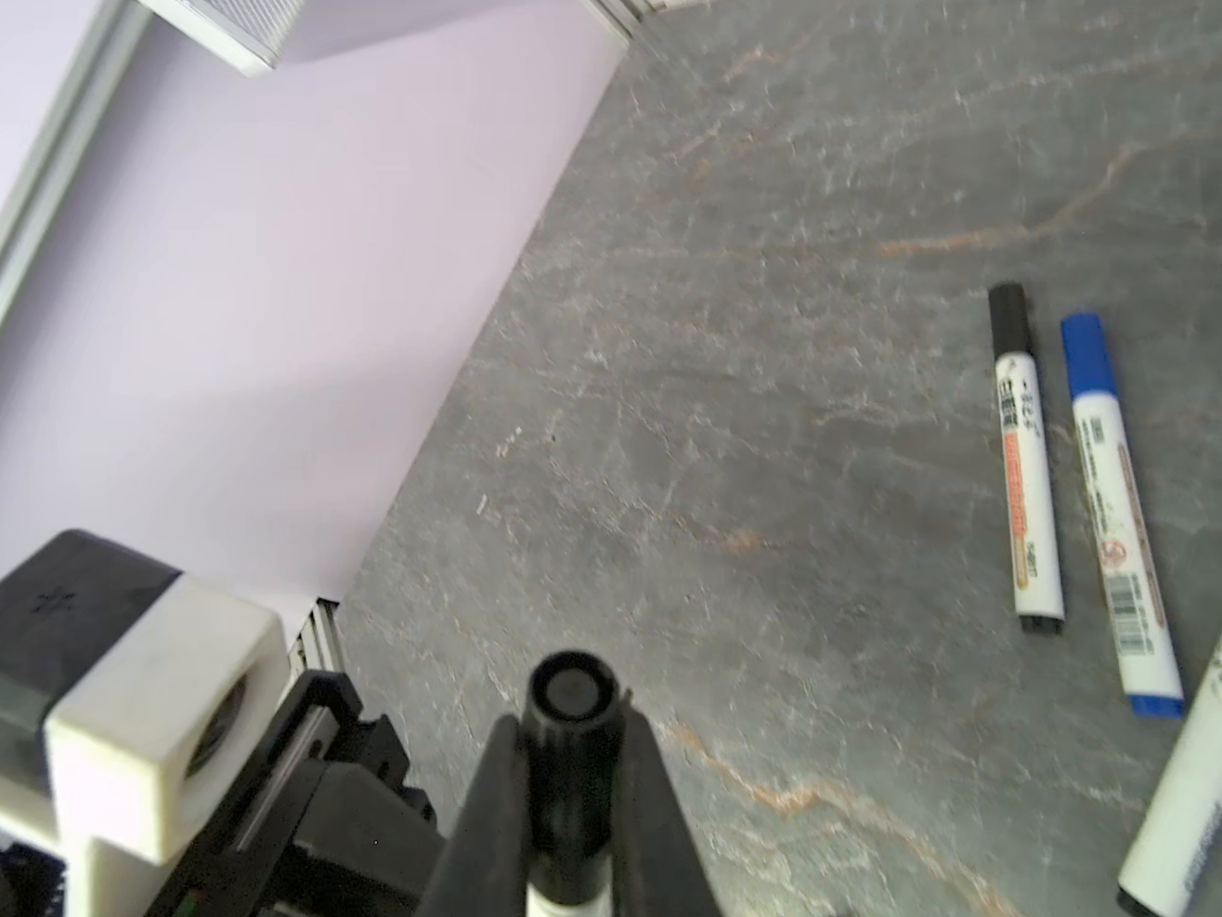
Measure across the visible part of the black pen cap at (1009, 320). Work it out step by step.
True size ≈ 3.0 cm
Edge pixels: (1003, 283), (1014, 352)
Size in pixels = √((1014 - 1003)² + (352 - 283)²) = 70 px
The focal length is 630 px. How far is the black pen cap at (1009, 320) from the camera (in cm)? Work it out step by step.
Distance from the camera = focal length · true size / size in pixels = 630 · 3.0 / 70 = 27.0 cm
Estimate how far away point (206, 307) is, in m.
0.590
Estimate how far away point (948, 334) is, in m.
0.299
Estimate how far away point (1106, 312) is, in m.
0.254
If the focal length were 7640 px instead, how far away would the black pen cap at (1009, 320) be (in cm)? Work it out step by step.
Distance from the camera = focal length · true size / size in pixels = 7640 · 3.0 / 70 = 327.4 cm
